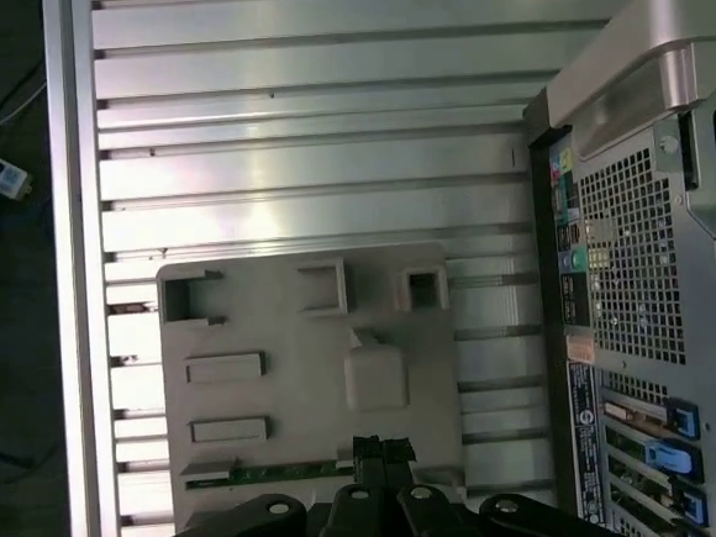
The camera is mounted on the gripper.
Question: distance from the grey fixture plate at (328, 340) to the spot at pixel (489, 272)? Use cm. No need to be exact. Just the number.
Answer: 13

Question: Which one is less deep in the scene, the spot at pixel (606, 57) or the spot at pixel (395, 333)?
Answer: spot at pixel (606, 57)

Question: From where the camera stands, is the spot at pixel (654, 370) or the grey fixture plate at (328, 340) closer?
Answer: spot at pixel (654, 370)

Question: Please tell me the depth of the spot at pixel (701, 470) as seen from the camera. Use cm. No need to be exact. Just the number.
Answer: 23

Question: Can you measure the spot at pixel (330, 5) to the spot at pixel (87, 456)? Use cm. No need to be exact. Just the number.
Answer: 39

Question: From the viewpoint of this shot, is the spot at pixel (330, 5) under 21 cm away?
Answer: no

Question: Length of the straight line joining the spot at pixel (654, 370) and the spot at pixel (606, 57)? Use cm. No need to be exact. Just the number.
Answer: 17

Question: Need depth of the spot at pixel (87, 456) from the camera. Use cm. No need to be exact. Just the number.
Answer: 36

